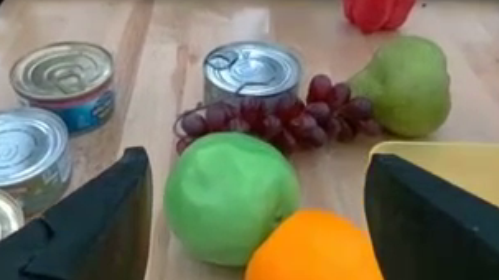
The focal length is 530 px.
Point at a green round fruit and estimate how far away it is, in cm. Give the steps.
Location: (229, 193)
Edges: (181, 243), (271, 144)
Size in the image = sqrt((271 - 181)**2 + (243 - 144)**2) = 134 px
Real size ~ 7.9 cm
Distance = focal length * real size / size in the image = 530 * 7.9 / 134 = 31.2 cm
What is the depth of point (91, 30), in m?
0.581
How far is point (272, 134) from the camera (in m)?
0.388
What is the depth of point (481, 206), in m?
0.078
